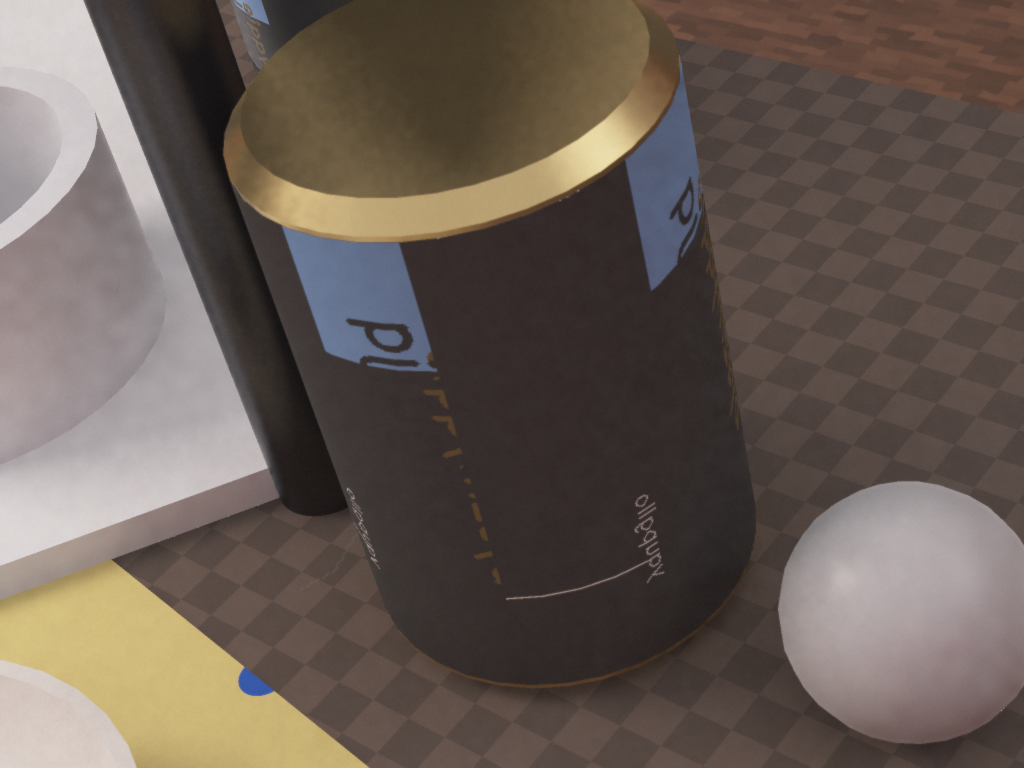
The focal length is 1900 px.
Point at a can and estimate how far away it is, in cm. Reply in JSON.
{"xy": [506, 323], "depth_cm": 28.5}
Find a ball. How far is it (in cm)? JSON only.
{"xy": [907, 612], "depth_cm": 29.2}
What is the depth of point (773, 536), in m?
0.361
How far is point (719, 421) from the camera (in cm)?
32.6
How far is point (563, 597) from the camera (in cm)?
32.4
